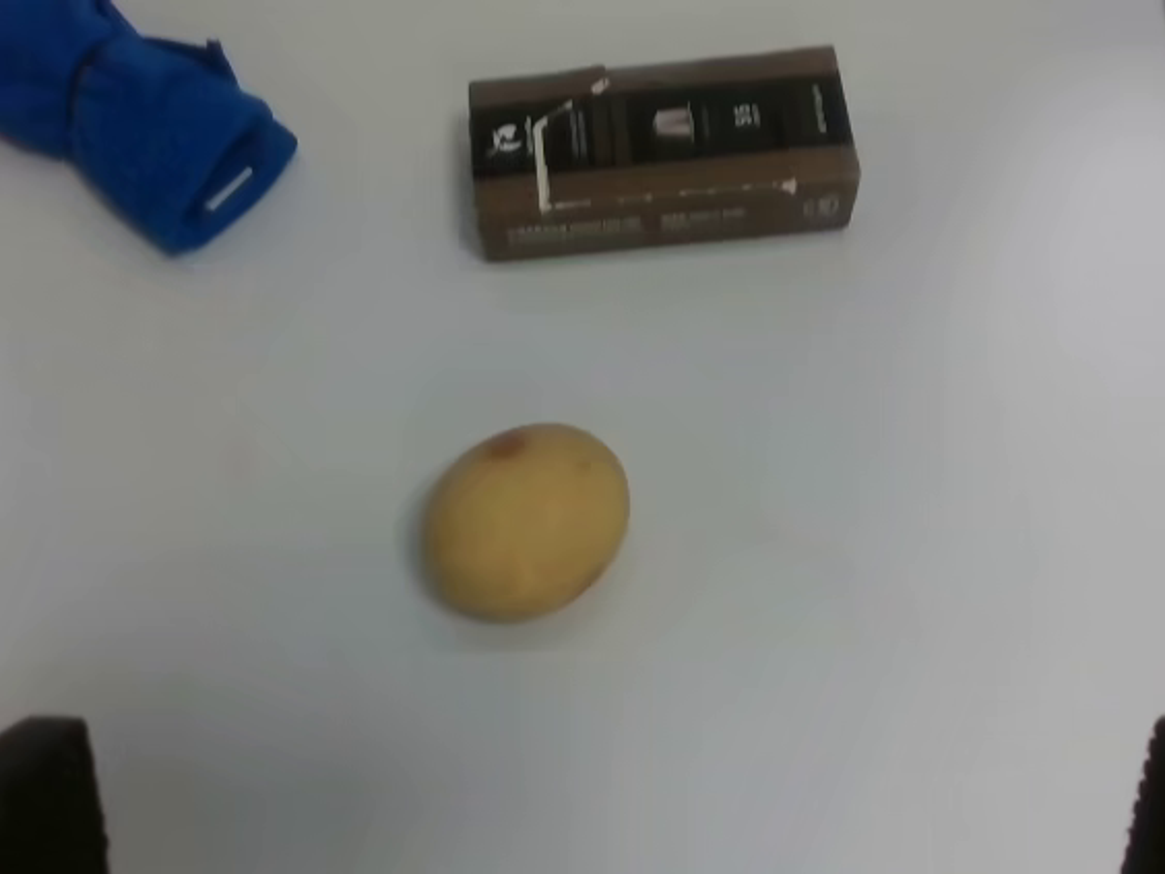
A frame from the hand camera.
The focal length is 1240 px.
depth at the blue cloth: 48 cm
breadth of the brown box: 7 cm
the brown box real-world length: 14 cm
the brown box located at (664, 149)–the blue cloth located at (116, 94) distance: 21 cm
